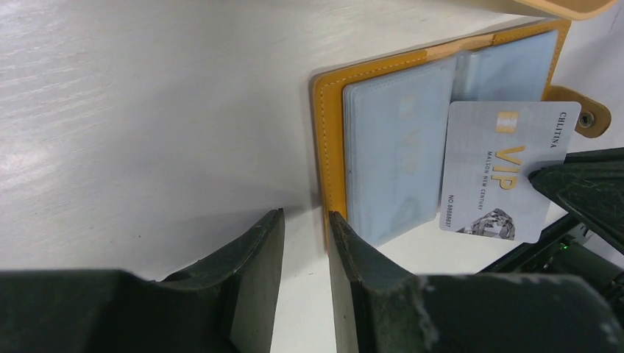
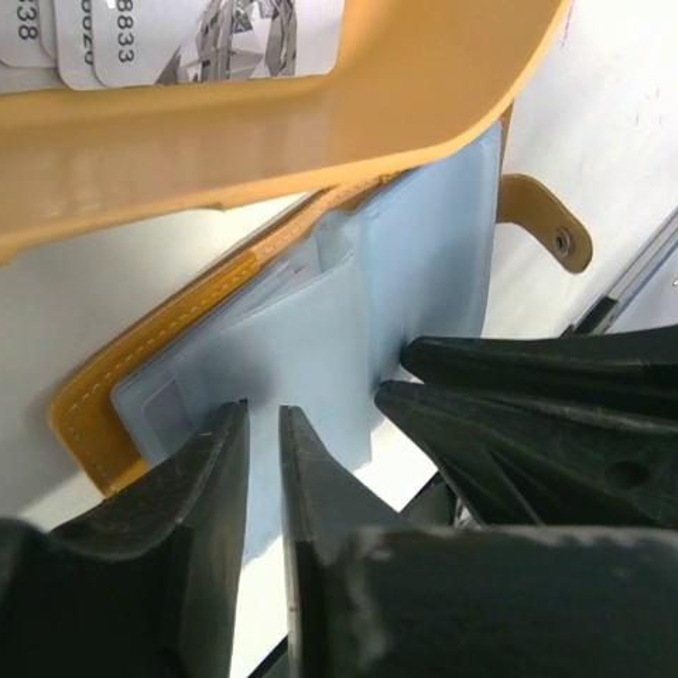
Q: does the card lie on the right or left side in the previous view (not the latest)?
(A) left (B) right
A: B
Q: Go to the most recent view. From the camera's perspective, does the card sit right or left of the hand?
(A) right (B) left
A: B
